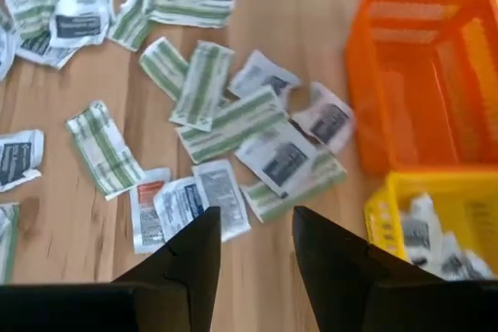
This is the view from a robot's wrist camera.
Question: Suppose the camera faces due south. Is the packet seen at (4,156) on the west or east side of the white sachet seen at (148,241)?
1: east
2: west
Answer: 1: east

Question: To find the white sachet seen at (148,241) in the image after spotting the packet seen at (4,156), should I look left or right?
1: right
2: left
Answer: 1: right

